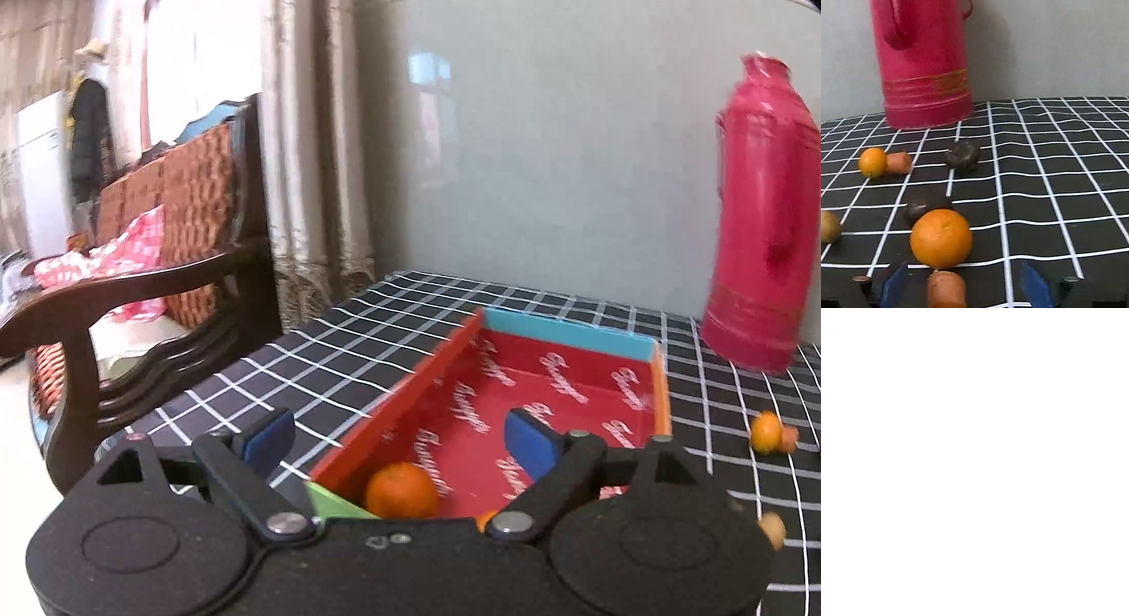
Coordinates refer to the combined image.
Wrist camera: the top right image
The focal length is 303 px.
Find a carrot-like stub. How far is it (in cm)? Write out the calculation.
Location: (947, 295)
Endpoints: (926, 295), (965, 295)
Apparent span = 965 − 926 = 39 px
Physical span ≈ 2.1 cm
Distance from the camera = focal length × physical span ÷ apparent span = 303 × 2.1 ÷ 39 = 16.3 cm
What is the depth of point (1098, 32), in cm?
49.1
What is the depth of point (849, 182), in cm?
32.3
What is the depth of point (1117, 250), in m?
0.19
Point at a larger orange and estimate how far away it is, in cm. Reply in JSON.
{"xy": [941, 239], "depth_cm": 18.2}
